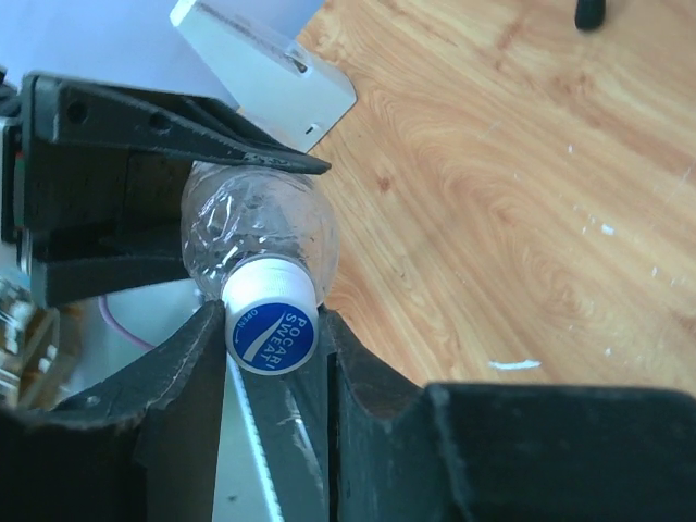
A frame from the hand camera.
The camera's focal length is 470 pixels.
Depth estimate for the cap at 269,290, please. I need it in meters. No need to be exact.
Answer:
about 0.14 meters
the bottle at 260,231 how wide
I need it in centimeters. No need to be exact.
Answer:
about 6 centimeters
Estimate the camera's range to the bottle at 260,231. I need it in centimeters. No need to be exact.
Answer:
about 17 centimeters
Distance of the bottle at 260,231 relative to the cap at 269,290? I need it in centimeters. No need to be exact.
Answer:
about 4 centimeters
